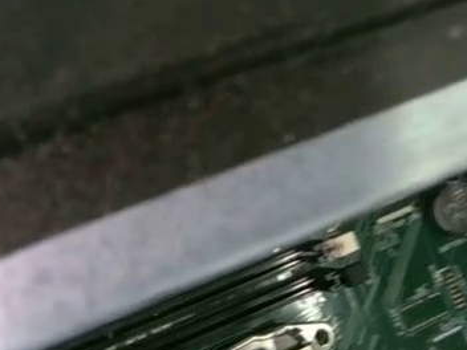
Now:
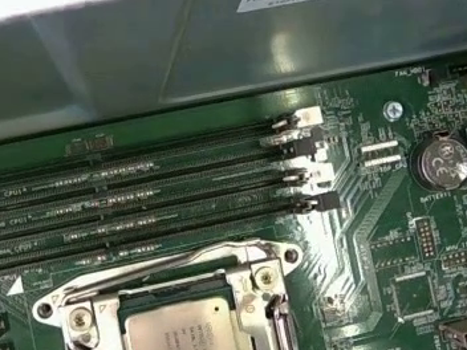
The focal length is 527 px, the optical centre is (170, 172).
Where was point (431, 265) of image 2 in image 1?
[466, 317]
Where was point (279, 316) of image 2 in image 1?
out of view
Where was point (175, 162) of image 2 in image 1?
hidden
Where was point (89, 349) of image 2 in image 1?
out of view
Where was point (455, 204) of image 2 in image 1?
out of view
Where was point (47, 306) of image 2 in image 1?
out of view
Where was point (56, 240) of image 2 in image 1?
out of view
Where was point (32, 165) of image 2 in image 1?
hidden
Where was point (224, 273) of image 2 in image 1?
out of view
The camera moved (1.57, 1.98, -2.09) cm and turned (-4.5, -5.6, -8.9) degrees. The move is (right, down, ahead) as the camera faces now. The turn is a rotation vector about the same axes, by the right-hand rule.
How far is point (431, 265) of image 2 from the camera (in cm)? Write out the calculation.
In image 1: (466, 317)
Lens distortion: small
Corrected for the turn = (466, 317) rotated by (4.5, 5.6, 8.9) degrees = (505, 330)
Shift in x = 505 - 431 = 74 px
Pixels from centre = 505 - 170 = 335 px
Depth = (focal length * move right - pixels from centre * move ahead) / shift = (527 * 1.57 - 335 * (-2.09)) / 74 = (827.39 - (-700.15)) / 74 = 1527.54 / 74 = 20.6 cm
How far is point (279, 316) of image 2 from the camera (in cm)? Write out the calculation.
In image 1: out of view, so can't triangulate
Estimated depth ~ 19.3 cm
